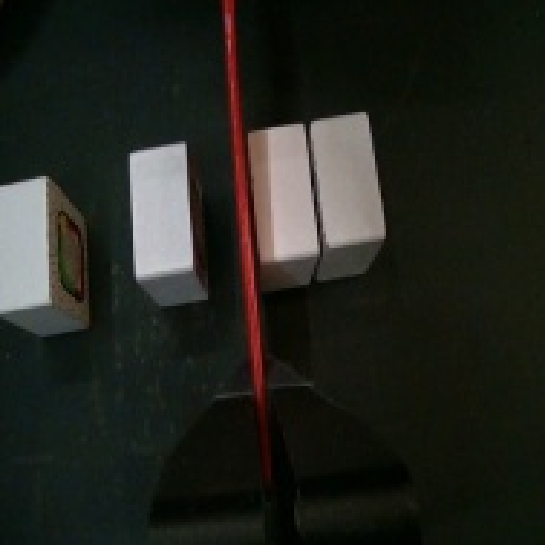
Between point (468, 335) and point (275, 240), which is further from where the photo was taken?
point (468, 335)

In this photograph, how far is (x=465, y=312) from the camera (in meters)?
0.174

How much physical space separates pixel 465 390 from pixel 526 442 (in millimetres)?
25

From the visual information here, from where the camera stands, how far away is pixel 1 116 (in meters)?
0.193

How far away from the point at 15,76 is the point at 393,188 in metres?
0.167

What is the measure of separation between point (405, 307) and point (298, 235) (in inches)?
2.25

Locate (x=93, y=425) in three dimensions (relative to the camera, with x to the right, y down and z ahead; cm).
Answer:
(-6.8, 4.4, 16.8)

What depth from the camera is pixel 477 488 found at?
0.163m

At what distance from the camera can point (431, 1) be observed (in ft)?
0.657

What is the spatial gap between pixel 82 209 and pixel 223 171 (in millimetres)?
60

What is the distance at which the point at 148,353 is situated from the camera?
6.81 inches

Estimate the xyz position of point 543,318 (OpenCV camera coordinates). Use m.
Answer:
(0.103, 0.013, 0.174)

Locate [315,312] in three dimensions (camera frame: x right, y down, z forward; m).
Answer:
(0.017, 0.012, 0.175)

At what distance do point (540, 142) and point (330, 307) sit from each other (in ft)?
0.328

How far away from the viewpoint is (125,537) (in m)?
0.160

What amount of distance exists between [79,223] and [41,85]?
0.057 m

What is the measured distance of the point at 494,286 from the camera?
176 millimetres

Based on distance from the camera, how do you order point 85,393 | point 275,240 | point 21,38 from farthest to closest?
point 21,38, point 85,393, point 275,240

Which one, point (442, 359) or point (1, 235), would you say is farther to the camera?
point (442, 359)

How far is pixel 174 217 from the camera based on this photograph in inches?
5.68

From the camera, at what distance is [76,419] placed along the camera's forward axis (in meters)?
0.169

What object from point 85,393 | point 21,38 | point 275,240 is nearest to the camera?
point 275,240

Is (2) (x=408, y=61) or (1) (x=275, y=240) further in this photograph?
(2) (x=408, y=61)
